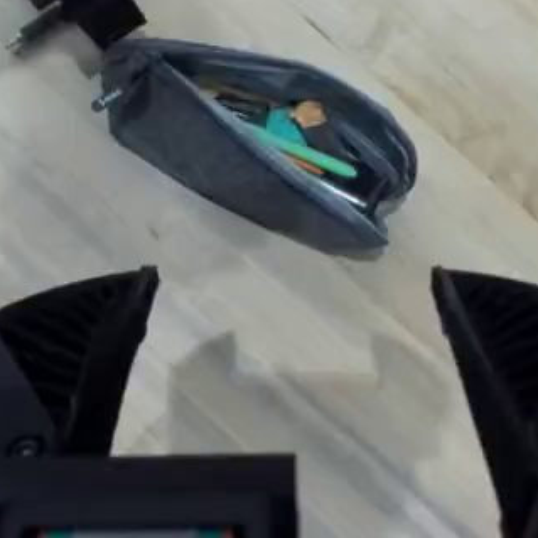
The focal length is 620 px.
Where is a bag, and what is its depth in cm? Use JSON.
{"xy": [188, 91], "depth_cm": 39.5}
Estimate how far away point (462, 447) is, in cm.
46.4
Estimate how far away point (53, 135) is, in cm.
47.4
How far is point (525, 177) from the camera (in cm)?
50.4
